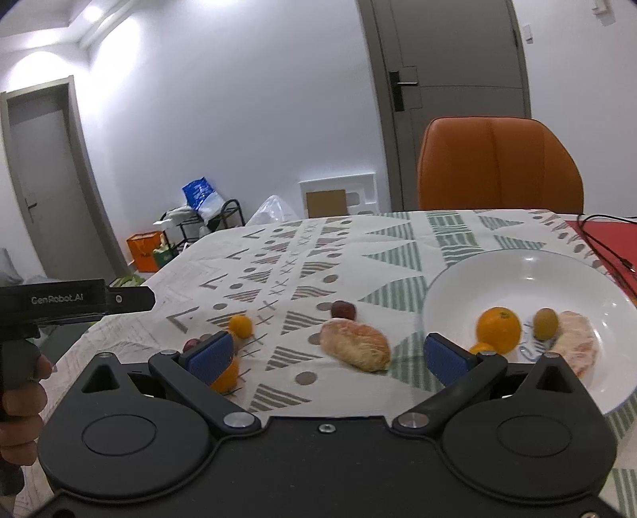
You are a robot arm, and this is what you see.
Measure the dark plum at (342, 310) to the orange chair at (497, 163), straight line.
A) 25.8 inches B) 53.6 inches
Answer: A) 25.8 inches
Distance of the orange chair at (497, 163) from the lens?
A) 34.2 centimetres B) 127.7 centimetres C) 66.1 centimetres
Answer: C) 66.1 centimetres
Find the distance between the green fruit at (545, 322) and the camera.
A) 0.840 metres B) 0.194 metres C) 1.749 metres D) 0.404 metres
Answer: B) 0.194 metres
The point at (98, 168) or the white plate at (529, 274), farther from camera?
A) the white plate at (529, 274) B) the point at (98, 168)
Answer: B) the point at (98, 168)
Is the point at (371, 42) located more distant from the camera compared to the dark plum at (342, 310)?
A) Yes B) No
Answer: A) Yes
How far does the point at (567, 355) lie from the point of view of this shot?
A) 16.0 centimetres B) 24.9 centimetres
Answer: A) 16.0 centimetres
